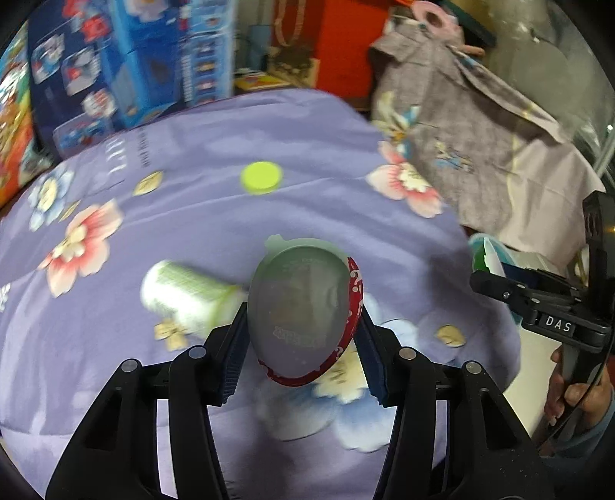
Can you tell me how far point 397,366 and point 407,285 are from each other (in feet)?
0.657

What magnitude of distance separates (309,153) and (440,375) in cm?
36.0

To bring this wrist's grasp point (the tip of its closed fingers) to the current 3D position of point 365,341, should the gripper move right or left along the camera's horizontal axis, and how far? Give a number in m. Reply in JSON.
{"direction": "right", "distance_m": 0.027}

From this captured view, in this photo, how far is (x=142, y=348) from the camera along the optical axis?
171mm

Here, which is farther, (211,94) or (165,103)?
(211,94)

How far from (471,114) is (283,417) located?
850mm

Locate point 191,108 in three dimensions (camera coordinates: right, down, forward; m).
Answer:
(-0.201, -0.262, 0.348)

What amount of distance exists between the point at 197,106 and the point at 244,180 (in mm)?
213

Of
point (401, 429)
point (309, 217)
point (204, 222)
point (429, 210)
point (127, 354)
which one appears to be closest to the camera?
point (401, 429)

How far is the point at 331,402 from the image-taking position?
174 mm

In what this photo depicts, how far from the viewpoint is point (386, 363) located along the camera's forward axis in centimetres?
7.1

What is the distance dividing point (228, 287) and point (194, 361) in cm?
11.2

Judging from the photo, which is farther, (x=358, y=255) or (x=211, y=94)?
(x=211, y=94)

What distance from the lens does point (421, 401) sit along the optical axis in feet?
0.161

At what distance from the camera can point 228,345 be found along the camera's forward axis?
0.263 feet

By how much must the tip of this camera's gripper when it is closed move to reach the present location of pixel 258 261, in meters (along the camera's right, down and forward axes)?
(-0.044, -0.022, 0.117)

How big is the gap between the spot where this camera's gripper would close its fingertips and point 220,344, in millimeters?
58

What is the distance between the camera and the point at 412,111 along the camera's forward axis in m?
0.471

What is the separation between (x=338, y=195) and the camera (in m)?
0.320

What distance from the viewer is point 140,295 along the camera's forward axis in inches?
7.92

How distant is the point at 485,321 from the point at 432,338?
10.2 centimetres

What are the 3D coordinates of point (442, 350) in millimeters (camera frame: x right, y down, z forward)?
(155, 109, 206)

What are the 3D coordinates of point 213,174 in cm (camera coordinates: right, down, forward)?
(-12.3, -10.7, 30.9)

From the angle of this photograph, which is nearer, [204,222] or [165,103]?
[204,222]

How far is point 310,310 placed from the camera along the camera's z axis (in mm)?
107

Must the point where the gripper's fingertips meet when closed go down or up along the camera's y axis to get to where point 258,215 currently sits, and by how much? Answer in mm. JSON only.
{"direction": "up", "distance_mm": 76}

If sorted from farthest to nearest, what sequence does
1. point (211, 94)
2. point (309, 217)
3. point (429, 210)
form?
point (211, 94), point (429, 210), point (309, 217)
